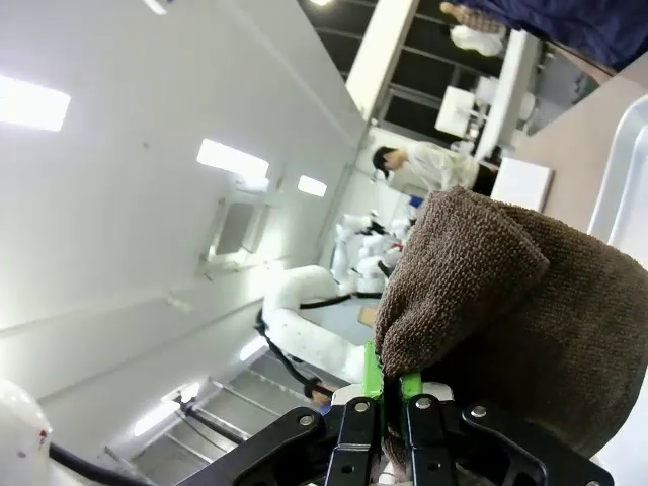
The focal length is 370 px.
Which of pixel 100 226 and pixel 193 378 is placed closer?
pixel 100 226

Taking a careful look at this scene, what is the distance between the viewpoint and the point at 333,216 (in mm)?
5553

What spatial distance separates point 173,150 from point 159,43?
2.313ft

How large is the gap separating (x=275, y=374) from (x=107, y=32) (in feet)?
13.679

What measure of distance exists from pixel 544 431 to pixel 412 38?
6.242 meters

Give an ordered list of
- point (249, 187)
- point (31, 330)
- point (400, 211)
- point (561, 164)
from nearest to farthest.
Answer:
point (561, 164), point (31, 330), point (249, 187), point (400, 211)

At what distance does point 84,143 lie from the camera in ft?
5.018

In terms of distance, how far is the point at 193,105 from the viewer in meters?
2.149

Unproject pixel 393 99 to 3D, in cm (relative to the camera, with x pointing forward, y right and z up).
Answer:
(547.7, 119.1, 246.1)

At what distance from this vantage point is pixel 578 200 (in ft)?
1.464

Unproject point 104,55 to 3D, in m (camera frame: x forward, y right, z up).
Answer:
(1.400, -1.036, 0.965)

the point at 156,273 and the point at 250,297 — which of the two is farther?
the point at 250,297

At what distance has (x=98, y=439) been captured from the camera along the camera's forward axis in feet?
7.548

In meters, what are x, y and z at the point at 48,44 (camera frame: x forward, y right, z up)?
(1.083, -1.157, 0.899)

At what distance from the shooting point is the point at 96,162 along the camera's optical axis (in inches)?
65.00

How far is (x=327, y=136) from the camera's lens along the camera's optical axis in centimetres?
426.5

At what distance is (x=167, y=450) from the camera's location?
9.696 ft

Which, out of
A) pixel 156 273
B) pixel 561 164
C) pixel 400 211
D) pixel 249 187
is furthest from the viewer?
pixel 400 211

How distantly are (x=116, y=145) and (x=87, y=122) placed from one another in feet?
0.826

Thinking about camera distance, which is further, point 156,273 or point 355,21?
point 355,21

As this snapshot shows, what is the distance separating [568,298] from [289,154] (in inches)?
144.07

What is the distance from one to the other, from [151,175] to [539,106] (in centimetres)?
413.0

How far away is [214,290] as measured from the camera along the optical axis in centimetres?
329.4
